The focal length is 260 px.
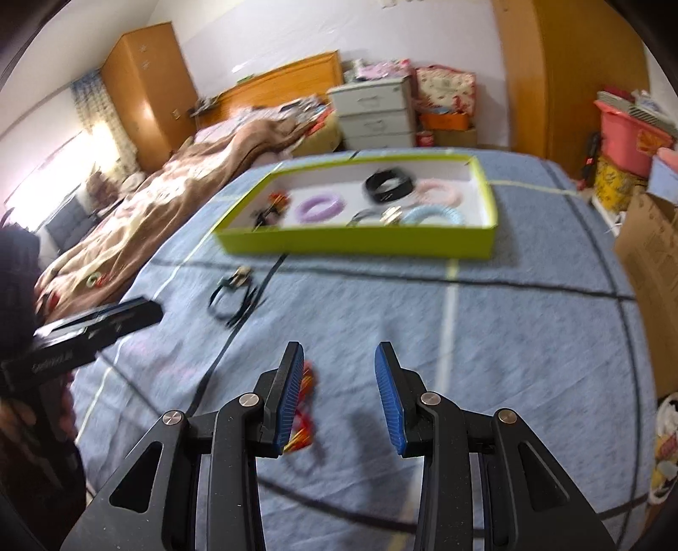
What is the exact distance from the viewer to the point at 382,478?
104 millimetres

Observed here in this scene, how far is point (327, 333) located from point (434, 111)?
1.575 metres

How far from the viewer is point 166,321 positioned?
0.755 feet

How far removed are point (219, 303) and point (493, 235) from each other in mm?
239

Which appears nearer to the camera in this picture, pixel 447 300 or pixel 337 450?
pixel 337 450

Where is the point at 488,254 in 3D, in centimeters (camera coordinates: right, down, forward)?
(11.8, -2.4, 17.9)

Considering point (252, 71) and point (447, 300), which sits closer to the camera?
point (447, 300)

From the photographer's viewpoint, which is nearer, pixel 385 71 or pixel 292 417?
pixel 292 417

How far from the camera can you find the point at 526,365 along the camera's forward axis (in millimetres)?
120

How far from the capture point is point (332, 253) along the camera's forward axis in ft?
0.759

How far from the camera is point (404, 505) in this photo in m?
0.091

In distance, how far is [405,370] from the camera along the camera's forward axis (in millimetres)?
94

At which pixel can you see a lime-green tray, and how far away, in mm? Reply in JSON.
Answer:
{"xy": [360, 244], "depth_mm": 213}

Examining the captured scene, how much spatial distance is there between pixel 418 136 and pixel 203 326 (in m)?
1.488

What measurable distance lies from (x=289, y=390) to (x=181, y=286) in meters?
0.243

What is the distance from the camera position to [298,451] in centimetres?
12.3

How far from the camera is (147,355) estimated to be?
198mm

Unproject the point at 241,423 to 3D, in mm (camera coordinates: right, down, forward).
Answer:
(-28, 41, 65)
